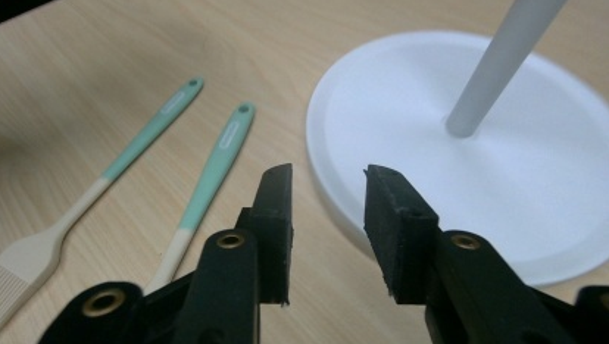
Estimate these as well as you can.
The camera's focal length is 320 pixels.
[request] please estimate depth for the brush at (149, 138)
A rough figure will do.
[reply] It's roughly 23 centimeters from the lens.
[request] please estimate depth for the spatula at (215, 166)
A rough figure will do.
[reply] It's roughly 21 centimeters from the lens.
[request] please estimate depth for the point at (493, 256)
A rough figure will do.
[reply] It's roughly 7 centimeters from the lens.
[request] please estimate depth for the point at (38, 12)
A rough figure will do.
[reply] It's roughly 32 centimeters from the lens.
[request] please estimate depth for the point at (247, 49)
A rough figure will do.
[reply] It's roughly 28 centimeters from the lens.
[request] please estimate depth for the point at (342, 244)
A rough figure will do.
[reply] It's roughly 19 centimeters from the lens.
